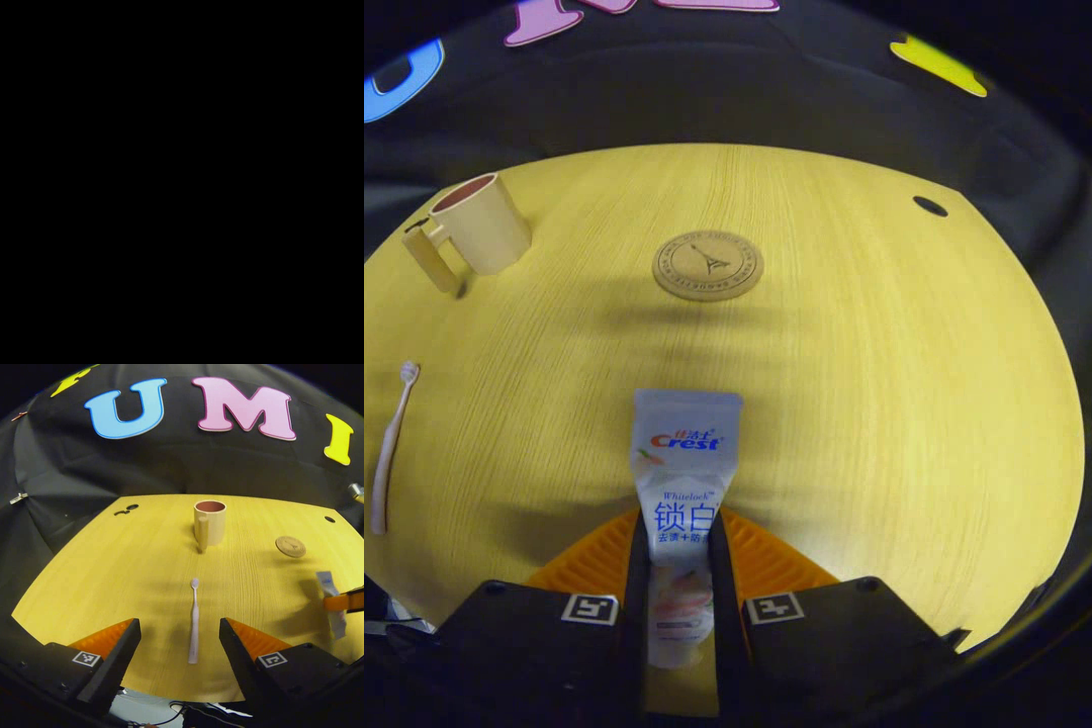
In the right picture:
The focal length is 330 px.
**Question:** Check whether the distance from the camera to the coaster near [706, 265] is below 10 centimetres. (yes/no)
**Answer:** no

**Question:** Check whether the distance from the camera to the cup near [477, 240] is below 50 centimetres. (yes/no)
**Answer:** yes

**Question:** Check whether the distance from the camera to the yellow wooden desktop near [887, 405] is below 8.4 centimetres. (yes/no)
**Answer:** no

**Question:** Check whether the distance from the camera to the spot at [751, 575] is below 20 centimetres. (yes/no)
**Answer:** yes

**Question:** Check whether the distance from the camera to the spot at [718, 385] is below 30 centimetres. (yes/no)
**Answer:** yes

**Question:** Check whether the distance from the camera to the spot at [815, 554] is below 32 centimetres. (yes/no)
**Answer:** yes

